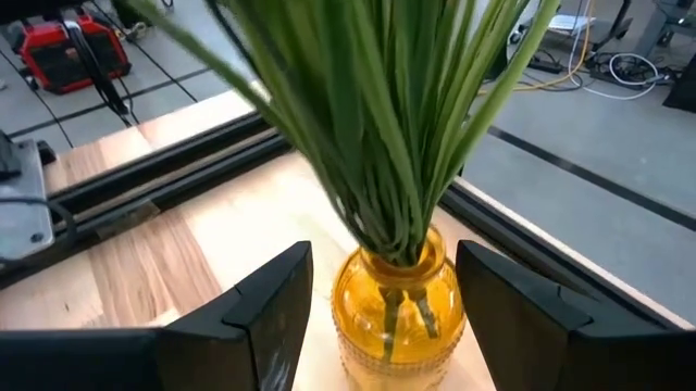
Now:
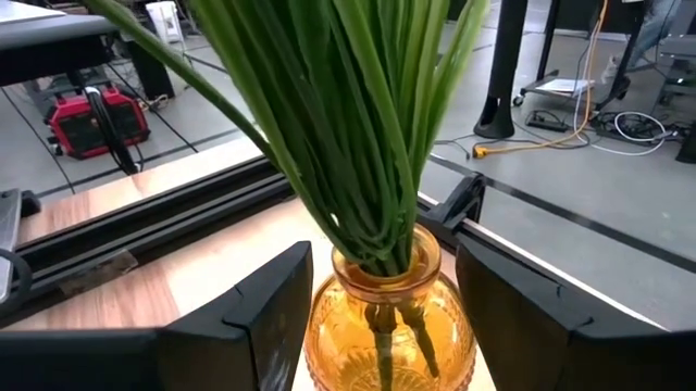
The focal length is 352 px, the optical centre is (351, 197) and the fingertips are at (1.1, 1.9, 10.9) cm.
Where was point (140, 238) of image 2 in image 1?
[160, 188]
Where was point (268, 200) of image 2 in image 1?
[270, 153]
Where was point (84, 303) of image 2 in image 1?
[118, 245]
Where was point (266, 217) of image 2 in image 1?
[272, 169]
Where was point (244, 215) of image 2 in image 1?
[249, 167]
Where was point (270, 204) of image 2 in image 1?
[272, 157]
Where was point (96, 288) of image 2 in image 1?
[126, 232]
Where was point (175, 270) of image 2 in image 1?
[194, 217]
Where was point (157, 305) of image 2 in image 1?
[183, 248]
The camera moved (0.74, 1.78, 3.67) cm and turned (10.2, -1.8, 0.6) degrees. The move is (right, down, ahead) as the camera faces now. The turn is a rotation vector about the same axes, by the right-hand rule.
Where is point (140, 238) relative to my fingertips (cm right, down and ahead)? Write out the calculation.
Same point in image 1: (160, 188)
Lens distortion: small
With the camera's turn undone = (160, 188) rotated by (-10.2, 1.8, -0.6) degrees = (172, 253)
Parallax in x = 172 - 140 = 32 px
Pixels from centre = 172 - 351 = -179 px
Depth = (focal length * move right - pixels from centre * move ahead) / parallax = (352 * 0.74 - (-179) * 3.67) / 32 = (260.48 - (-656.93)) / 32 = 917.41 / 32 = 28.7 cm
Right of the camera ~ -17.4 cm
Down from the camera ~ 3.4 cm
From the fingertips = (right, down, depth) - fingertips = (-17.4, 3.4, 28.7) - (1.1, 1.9, 10.9) = (-18.5, 1.5, 17.8) cm
If I closed now, would that point be between the fingertips? no
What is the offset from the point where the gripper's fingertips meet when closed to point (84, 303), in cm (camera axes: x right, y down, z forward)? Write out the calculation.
Same point in image 1: (118, 245)
Lens distortion: small
With the camera's turn undone = (118, 245) rotated by (-10.2, 1.8, -0.6) degrees = (125, 312)
Parallax in x = 125 - 84 = 41 px
Pixels from centre = 125 - 351 = -226 px
Depth = (focal length * move right - pixels from centre * move ahead) / parallax = (352 * 0.74 - (-226) * 3.67) / 41 = (260.48 - (-829.42)) / 41 = 1089.9 / 41 = 26.6 cm
Right of the camera ~ -20.5 cm
Down from the camera ~ 8.2 cm
From the fingertips = (right, down, depth) - fingertips = (-20.5, 8.2, 26.6) - (1.1, 1.9, 10.9) = (-21.6, 6.3, 15.7) cm
If I closed now, would that point be between the fingertips? no
